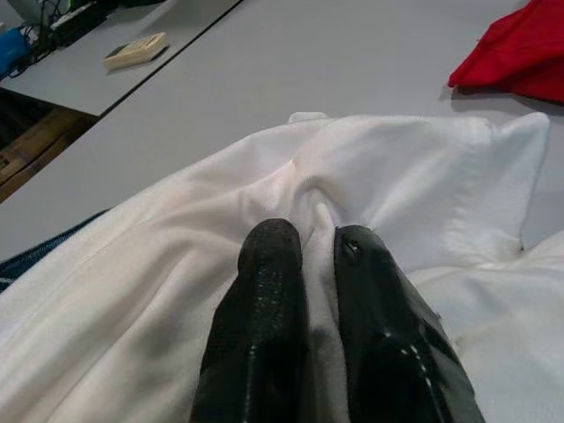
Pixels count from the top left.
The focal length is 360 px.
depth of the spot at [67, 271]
9.1 cm
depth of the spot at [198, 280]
9.1 cm
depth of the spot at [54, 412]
6.8 cm
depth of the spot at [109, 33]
79.8 cm
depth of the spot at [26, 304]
8.5 cm
